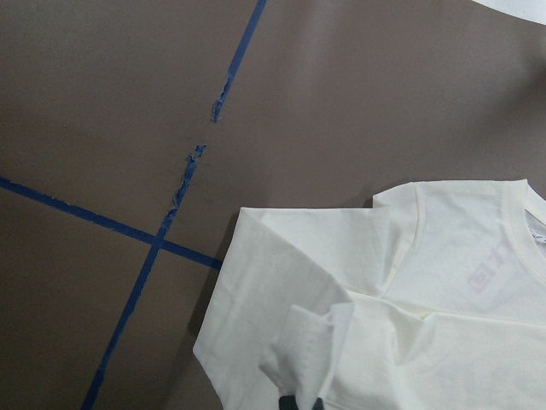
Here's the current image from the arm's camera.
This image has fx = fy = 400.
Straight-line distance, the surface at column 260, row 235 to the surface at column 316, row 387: 0.230 m.
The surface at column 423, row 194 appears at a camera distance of 0.436 m.
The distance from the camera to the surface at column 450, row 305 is 0.417 m.
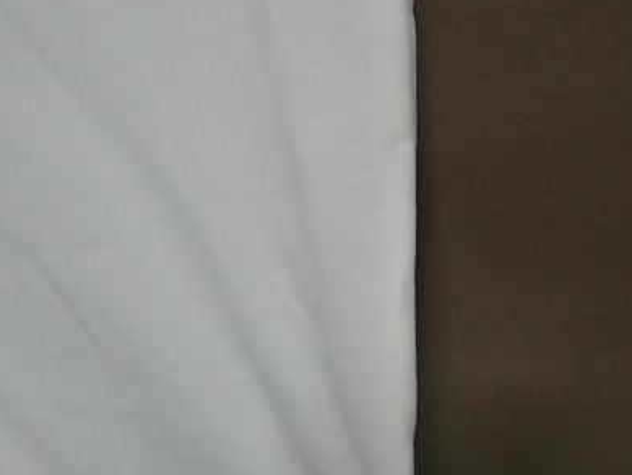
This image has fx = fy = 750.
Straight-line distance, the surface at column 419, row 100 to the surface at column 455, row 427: 0.147 m.
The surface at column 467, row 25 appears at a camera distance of 0.281 m.
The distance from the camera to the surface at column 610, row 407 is 0.319 m.
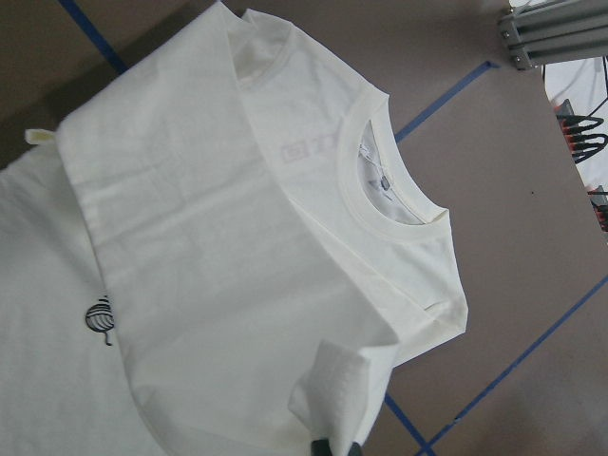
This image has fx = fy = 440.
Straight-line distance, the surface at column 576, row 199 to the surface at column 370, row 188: 0.331 m.
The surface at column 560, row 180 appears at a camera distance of 0.608 m.
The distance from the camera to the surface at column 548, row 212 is 0.614 m.
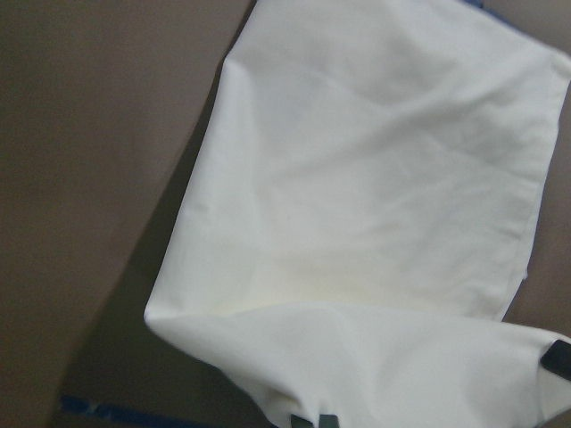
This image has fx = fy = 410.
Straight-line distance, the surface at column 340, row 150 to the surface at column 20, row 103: 0.212 m.
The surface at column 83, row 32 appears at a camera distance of 0.263 m.
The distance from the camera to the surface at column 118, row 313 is 0.275 m.
